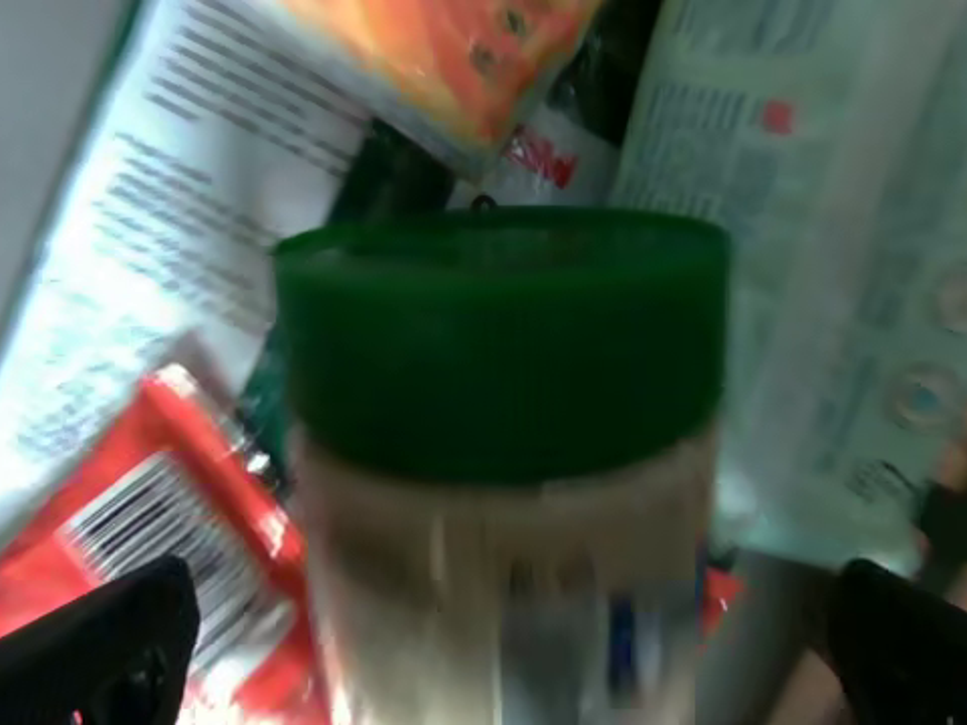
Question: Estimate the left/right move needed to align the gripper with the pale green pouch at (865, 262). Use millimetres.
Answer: Just about 66 mm right.

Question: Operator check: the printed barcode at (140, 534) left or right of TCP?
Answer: Left, that's it.

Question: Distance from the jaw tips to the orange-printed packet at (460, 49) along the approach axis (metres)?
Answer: 0.045 m in the pointing direction.

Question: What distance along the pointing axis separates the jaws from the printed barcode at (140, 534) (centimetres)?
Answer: 2.4 cm from the fingertips.

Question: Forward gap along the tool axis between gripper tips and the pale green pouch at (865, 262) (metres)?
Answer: About 0.044 m along the axis.

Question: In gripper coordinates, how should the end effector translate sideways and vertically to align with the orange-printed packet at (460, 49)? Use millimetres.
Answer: The gripper should go 7 mm left and 71 mm up.

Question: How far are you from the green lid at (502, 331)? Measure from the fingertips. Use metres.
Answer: 0.046 m away.

